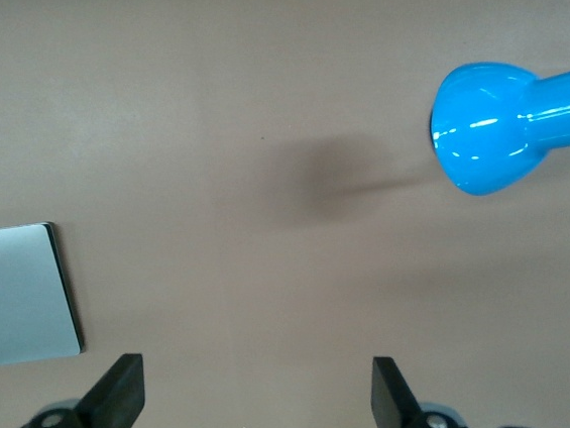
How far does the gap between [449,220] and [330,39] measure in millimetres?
312

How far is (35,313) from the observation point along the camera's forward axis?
0.592 metres

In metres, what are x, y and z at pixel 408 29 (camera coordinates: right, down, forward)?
(0.170, -0.254, 0.540)

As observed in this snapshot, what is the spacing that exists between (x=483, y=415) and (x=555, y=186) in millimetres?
383

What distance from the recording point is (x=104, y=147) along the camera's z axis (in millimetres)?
563

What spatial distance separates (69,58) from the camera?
0.545 m

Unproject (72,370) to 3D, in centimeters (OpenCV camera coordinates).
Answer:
(-34.0, 25.0, 61.4)

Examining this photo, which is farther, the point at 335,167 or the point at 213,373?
the point at 213,373

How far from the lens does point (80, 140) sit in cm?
56.2

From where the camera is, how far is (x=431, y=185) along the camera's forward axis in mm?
571

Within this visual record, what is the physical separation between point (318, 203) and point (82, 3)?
1.397ft

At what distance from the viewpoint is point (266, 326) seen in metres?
0.603

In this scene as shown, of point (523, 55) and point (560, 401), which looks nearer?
point (523, 55)

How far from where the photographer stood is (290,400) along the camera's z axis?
62.2 cm

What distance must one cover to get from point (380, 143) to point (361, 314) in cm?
26.0

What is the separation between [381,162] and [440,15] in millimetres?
213

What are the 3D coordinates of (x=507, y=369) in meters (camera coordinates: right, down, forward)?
(0.358, 0.250, 0.614)

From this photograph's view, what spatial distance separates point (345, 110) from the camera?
55.6 centimetres

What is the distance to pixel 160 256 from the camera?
0.587 metres

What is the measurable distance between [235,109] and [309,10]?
167 millimetres

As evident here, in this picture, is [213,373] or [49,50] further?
[213,373]
